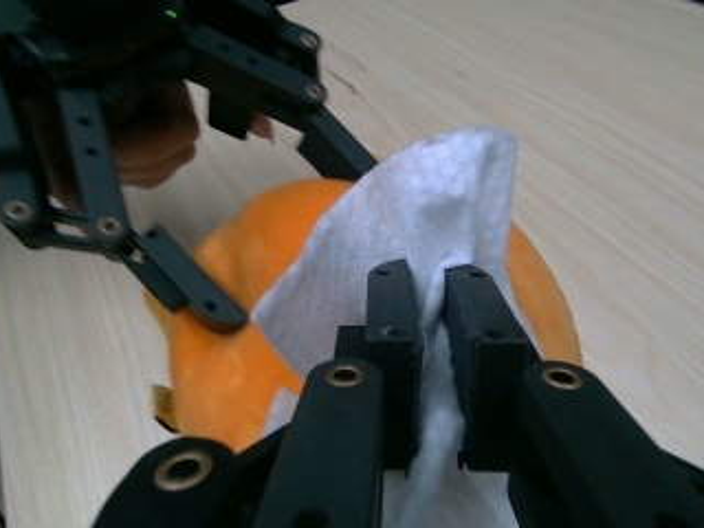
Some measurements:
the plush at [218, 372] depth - 117 millimeters
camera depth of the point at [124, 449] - 197 millimeters
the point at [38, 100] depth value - 152 millimeters
